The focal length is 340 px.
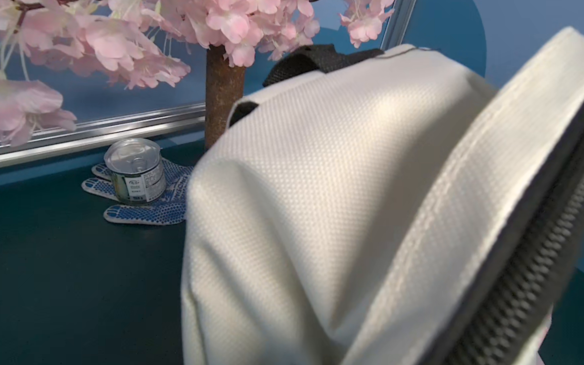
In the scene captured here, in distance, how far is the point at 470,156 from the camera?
0.212 feet

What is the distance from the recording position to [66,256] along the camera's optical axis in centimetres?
43.0

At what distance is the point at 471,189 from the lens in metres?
0.062

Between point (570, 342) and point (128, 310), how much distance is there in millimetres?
584

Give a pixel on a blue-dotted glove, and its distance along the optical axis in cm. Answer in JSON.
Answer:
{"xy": [147, 213], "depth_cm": 48.3}

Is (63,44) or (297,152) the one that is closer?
(297,152)

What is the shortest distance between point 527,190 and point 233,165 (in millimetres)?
65

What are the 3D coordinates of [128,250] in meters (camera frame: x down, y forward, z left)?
(0.081, 0.447, 0.205)

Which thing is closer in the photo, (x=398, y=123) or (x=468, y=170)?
(x=468, y=170)

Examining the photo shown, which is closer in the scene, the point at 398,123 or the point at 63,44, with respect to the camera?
the point at 398,123

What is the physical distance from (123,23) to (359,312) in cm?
23.1

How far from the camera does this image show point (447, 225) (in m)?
0.062

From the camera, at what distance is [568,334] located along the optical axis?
459mm

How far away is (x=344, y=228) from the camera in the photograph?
79 mm

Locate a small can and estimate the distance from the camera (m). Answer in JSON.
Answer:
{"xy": [134, 171], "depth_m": 0.469}

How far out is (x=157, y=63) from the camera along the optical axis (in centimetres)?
26.2

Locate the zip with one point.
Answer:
(517, 252)

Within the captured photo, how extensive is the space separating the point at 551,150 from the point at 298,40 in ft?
1.256

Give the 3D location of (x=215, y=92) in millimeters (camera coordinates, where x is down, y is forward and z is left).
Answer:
(-109, 442, 97)

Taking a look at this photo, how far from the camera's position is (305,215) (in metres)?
0.079
